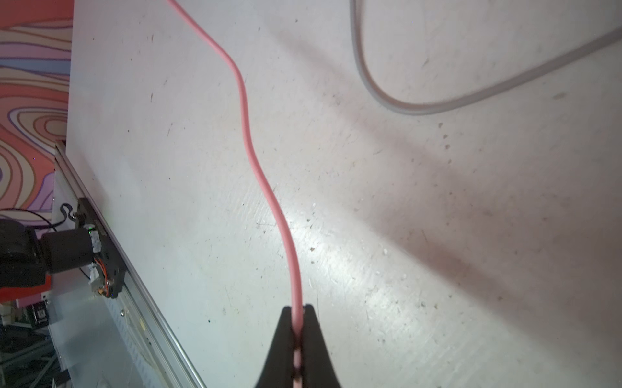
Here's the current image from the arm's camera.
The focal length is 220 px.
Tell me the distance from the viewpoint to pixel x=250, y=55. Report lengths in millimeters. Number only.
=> 183
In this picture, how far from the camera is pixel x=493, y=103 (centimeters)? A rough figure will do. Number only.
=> 10
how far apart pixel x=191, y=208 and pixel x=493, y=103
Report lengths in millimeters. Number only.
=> 259
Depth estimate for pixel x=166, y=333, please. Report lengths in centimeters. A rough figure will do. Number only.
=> 29
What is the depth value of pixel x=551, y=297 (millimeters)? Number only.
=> 98
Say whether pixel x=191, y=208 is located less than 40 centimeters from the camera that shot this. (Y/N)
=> Y.
